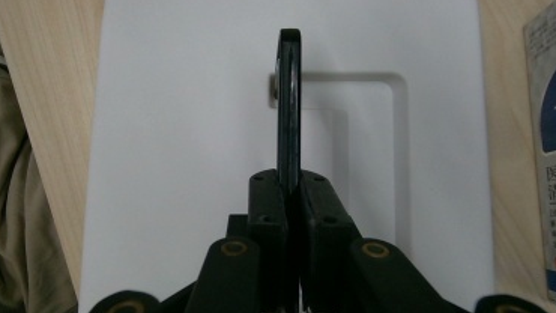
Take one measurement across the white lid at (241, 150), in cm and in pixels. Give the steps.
Physical size ≈ 18.9 cm
Endpoints: (90, 154), (486, 145)
Apparent size = sqrt((486 - 90)^2 + (154 - 145)^2) = 396 px
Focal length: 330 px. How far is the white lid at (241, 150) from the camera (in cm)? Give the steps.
Depth = focal length * physical size / apparent size = 330 * 18.9 / 396 = 15.7 cm
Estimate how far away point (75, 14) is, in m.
0.200
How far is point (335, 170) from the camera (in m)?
0.151
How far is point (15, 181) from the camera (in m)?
0.282
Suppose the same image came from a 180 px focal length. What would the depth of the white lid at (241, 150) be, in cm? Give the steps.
Depth = focal length * physical size / apparent size = 180 * 18.9 / 396 = 8.6 cm
